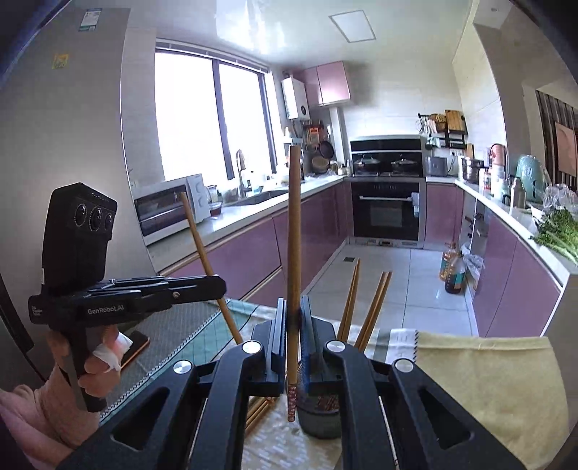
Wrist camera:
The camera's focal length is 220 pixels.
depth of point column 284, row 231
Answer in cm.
Depth: 136.6 centimeters.
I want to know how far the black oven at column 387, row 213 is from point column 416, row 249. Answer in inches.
Approximately 20.3 inches.
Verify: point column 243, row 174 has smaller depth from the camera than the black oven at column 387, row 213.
yes
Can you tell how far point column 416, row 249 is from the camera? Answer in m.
Looks like 2.158 meters.
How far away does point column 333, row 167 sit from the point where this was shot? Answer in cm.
Around 258.8 centimeters.
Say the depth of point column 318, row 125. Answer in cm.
Roughly 253.7 centimeters from the viewpoint.
